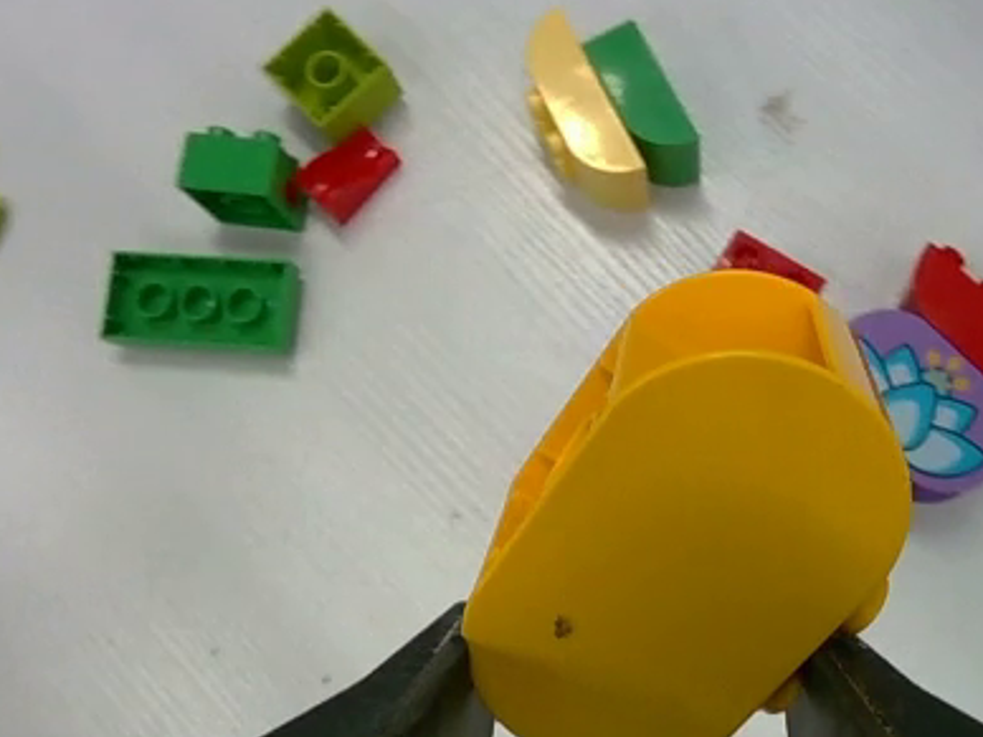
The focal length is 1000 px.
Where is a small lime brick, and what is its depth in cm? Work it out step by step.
Position in the image: (330, 69)
Edges: (297, 35), (374, 122)
Size in pixels = sqrt((374 - 297)^2 + (122 - 35)^2) = 116 px
Real size ≈ 3.7 cm
Depth = focal length * real size / size in pixels = 1000 * 3.7 / 116 = 31.9 cm
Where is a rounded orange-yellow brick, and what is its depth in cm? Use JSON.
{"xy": [697, 548], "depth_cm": 11.6}
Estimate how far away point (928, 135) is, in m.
0.339
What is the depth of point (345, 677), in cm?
32.6
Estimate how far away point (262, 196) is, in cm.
32.1
